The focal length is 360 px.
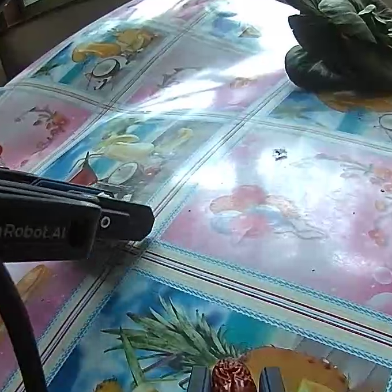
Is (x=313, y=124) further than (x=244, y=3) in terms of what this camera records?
No

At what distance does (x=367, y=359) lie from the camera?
0.375 ft

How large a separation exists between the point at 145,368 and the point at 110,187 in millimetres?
135

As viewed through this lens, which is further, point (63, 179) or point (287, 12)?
point (287, 12)

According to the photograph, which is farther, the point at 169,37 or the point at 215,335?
the point at 169,37

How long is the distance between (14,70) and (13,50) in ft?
0.416

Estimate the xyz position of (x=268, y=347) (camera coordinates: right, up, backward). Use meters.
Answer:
(0.029, -0.059, -0.128)

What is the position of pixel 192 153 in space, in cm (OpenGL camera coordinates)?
(-0.2, 3.0, -24.8)

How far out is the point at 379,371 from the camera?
0.109 metres

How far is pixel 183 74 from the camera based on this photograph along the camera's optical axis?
374 millimetres

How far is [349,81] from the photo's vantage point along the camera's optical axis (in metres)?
0.306

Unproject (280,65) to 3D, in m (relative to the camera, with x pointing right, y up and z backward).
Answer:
(0.089, 0.152, -0.377)

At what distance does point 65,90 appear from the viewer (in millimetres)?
367

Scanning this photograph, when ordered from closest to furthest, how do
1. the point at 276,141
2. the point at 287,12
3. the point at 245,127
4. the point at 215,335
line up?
the point at 215,335 → the point at 276,141 → the point at 245,127 → the point at 287,12

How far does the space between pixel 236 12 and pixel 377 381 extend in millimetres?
464

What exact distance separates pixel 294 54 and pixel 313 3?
0.220ft

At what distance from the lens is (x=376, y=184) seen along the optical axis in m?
0.194

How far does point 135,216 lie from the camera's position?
0.172 metres

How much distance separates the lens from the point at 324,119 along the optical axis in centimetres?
26.6

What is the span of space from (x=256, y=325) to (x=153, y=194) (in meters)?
0.109

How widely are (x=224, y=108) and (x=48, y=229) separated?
233 mm

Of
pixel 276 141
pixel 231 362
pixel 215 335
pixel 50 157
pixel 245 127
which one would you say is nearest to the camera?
pixel 231 362

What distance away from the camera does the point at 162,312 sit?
151 mm
